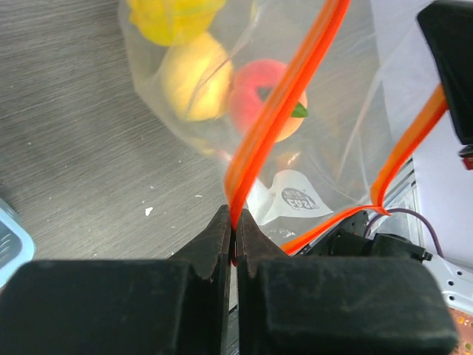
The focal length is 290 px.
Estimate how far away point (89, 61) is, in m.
0.28
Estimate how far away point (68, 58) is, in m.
0.27
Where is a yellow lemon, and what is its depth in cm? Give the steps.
Pixel: (196, 69)
Edges: (183, 45), (215, 117)
Apparent size = sqrt((215 - 183)^2 + (117 - 45)^2) = 79 px
Physical size: about 8.7 cm
Distance from the camera = focal length * physical size / apparent size = 290 * 8.7 / 79 = 31.9 cm
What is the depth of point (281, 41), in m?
0.41
